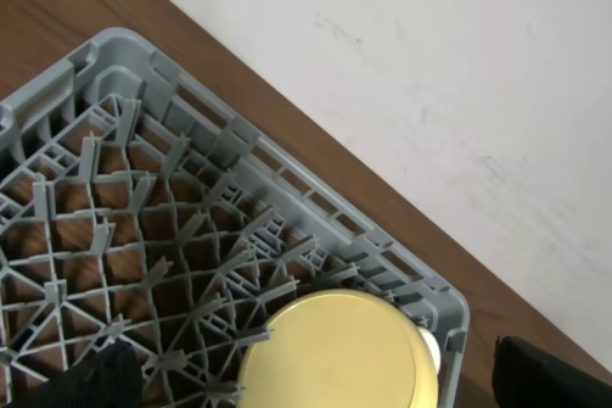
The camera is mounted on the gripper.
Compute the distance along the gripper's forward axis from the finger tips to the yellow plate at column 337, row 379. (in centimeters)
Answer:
17.1 centimeters
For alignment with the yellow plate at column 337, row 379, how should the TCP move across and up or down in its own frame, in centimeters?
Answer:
right 2.2 centimeters, down 19.7 centimeters
